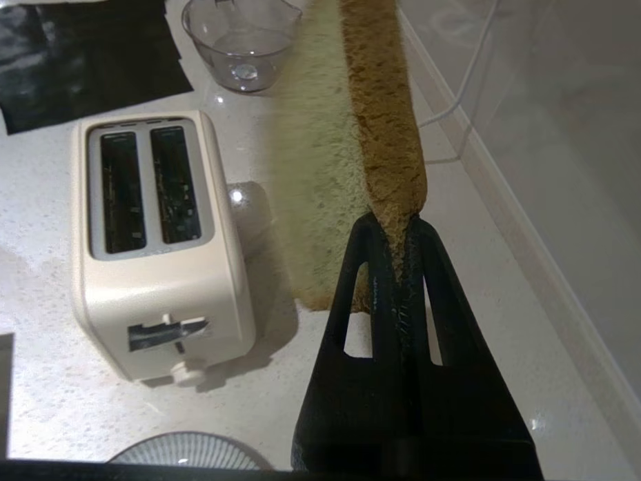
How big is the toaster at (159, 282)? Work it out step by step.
Actual size ≈ 25.1 cm
Edge pixels: (145, 113), (168, 375)
Size in the image = √((168 − 145)² + (375 − 113)²) = 263 px
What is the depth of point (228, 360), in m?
0.479
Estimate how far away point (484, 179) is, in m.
0.651
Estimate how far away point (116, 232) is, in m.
0.358
